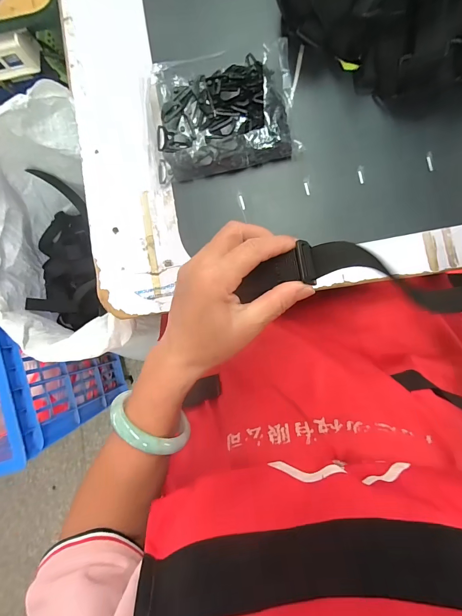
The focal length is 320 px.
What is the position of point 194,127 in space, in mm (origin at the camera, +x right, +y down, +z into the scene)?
(-45, -222, 396)

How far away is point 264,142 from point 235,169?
4.5 cm

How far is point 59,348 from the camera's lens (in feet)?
1.589

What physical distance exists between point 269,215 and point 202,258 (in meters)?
0.183

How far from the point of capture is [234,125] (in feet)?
1.280

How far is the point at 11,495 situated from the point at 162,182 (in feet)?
4.234

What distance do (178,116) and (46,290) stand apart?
46.0cm

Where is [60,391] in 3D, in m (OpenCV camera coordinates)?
(-0.391, 0.192, 0.735)

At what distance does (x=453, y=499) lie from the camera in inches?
7.41

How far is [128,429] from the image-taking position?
260 millimetres

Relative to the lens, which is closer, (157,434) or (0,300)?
(157,434)

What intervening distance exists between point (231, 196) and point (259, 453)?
28.6cm

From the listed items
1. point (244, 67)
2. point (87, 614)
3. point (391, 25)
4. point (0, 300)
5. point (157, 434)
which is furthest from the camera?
point (0, 300)

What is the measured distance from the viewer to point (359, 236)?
0.377 metres

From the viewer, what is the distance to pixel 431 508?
179 mm

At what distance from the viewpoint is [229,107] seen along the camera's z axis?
387 mm

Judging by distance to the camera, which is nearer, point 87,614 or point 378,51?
point 87,614

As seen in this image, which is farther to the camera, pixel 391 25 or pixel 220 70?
pixel 220 70

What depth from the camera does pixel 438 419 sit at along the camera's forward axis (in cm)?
29.2

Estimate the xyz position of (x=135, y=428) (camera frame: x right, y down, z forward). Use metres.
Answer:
(-0.078, 0.098, 0.261)

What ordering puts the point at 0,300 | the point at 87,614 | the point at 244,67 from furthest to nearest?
the point at 0,300
the point at 244,67
the point at 87,614

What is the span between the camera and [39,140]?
1.552ft

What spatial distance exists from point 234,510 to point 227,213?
30.6cm
